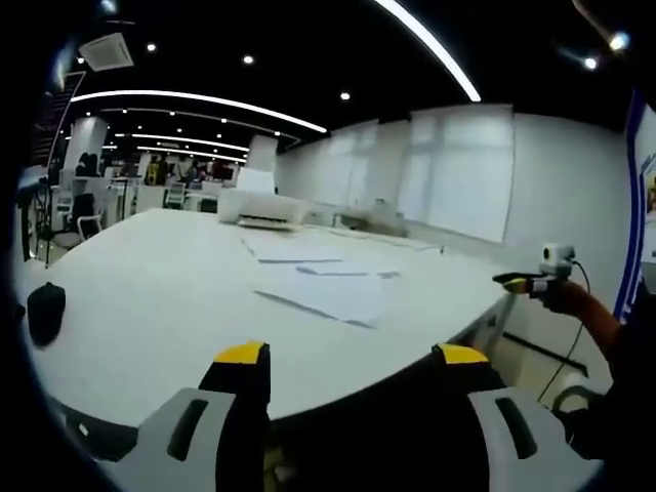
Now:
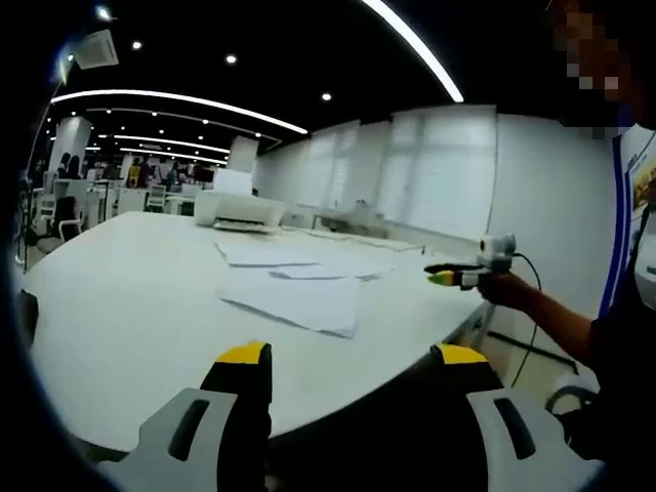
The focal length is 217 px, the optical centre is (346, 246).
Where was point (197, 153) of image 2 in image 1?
[215, 151]
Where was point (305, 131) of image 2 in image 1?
[325, 130]
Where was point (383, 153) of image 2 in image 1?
[402, 152]
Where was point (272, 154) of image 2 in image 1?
[291, 152]
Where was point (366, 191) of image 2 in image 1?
[385, 190]
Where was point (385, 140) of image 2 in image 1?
[404, 140]
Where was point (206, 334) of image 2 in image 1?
[242, 323]
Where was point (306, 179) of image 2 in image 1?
[326, 178]
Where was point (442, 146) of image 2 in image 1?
[459, 145]
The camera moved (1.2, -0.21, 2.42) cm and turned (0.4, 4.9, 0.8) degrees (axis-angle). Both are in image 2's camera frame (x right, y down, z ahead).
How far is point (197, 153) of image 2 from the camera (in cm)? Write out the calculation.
Match in image 1: (215, 151)
Lens distortion: too large to triangulate
Depth by eye: about 499.0 cm
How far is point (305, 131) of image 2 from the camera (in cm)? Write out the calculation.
Match in image 1: (325, 130)
Lens distortion: too large to triangulate
Depth by eye: about 423.3 cm
